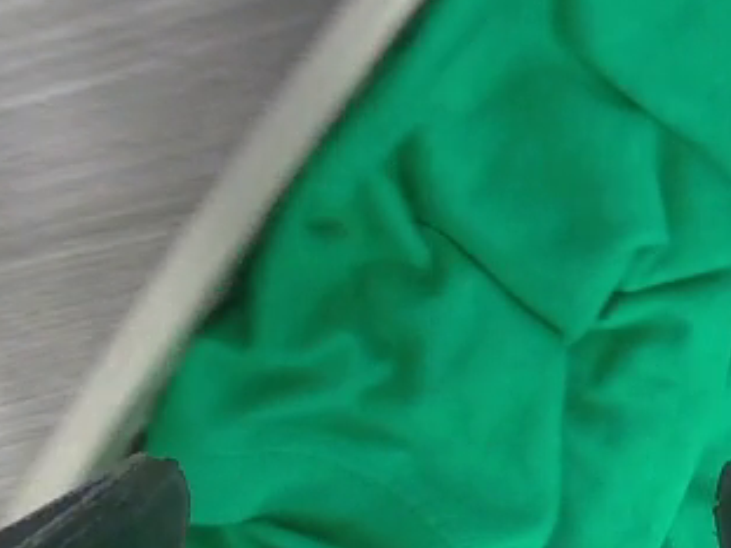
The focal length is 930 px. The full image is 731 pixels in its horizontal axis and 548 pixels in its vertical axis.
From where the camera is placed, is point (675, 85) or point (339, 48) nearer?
point (339, 48)

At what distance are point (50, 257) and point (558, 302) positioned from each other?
4.81 inches

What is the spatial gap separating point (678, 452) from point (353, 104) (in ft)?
0.390

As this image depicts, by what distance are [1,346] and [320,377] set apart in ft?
0.280

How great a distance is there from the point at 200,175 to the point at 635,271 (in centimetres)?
10.6

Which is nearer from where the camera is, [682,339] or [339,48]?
[339,48]

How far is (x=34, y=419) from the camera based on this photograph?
23.9 cm

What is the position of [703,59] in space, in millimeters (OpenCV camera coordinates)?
(77, -48, 207)

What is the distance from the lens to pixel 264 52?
229mm

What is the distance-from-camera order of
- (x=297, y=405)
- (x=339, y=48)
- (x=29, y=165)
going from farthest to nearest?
1. (x=29, y=165)
2. (x=297, y=405)
3. (x=339, y=48)

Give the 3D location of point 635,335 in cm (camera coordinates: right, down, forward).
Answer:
(6.5, 1.5, 21.7)

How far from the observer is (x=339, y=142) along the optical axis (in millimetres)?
207

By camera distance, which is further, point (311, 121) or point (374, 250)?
point (374, 250)

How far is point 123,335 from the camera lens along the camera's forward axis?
0.177 meters

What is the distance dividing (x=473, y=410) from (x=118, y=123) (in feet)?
0.353

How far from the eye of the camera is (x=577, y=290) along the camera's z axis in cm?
20.6

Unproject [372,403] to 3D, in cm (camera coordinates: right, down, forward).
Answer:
(0.2, 2.9, 20.9)

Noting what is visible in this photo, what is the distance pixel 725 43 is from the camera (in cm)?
20.7

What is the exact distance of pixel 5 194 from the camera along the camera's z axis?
23.1 cm

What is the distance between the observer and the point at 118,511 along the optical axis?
12.3 centimetres

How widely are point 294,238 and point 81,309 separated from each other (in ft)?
0.209

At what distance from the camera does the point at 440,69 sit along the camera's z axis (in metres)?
0.205

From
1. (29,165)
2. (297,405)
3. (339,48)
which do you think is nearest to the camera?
(339,48)
